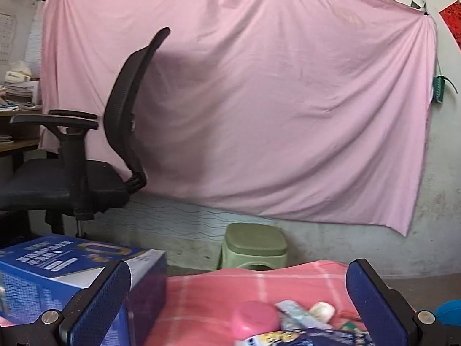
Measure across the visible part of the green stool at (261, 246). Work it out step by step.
Physical size ≈ 24.1 cm
Edges: (221, 245), (287, 247)
Apparent size = sqrt((287 - 221)^2 + (247 - 245)^2) = 66 px
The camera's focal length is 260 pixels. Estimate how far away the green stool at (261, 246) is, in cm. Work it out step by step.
Distance = focal length * physical size / apparent size = 260 * 24.1 / 66 = 94.9 cm
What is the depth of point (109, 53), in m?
0.901
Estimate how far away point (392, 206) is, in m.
1.074
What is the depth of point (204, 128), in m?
1.001
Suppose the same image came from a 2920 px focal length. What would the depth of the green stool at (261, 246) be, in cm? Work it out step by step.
Distance = focal length * physical size / apparent size = 2920 * 24.1 / 66 = 1066.2 cm
